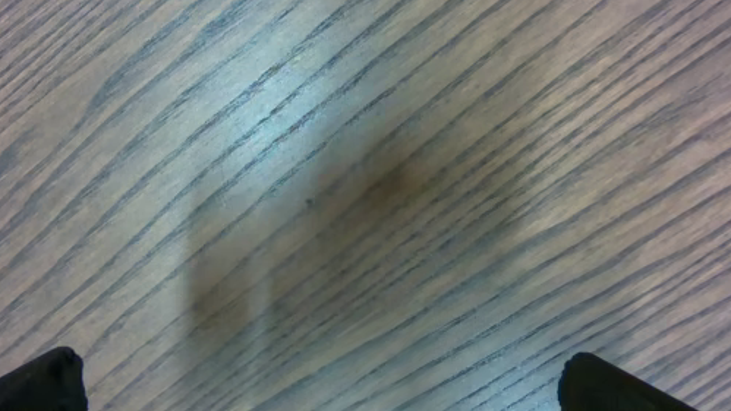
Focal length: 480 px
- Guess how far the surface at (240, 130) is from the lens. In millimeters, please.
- 150 millimeters.
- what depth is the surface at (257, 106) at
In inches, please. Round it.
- 6 inches.
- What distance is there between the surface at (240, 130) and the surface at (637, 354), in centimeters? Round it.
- 15 centimeters.
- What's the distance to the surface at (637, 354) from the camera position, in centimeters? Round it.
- 17 centimeters.
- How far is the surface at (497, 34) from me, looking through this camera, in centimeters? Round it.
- 15 centimeters.
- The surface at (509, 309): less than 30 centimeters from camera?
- Yes.
